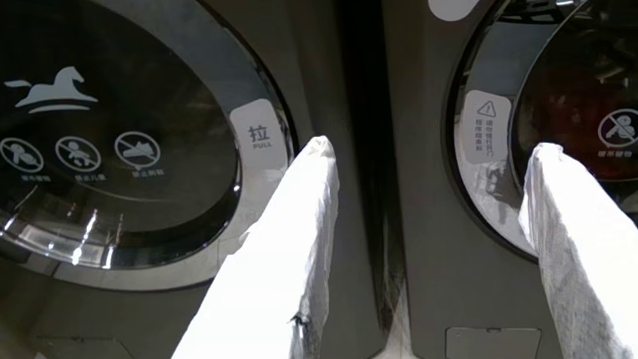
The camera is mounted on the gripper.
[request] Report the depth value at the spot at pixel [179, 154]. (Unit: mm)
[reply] 728
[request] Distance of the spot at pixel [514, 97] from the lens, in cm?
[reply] 60.5
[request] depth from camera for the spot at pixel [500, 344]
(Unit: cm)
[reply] 95.1
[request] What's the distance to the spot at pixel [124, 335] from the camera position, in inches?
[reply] 40.2
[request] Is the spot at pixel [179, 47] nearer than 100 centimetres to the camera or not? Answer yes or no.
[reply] yes
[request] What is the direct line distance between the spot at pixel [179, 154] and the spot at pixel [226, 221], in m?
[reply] 0.121
